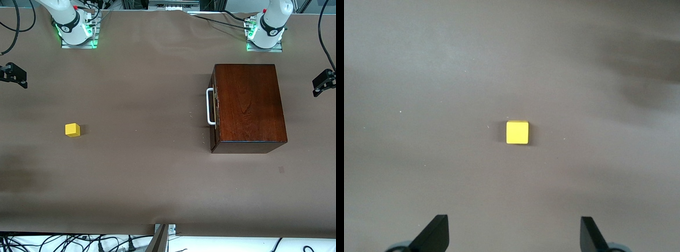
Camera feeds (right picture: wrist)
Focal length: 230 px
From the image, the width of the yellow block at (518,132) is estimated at 51 mm.
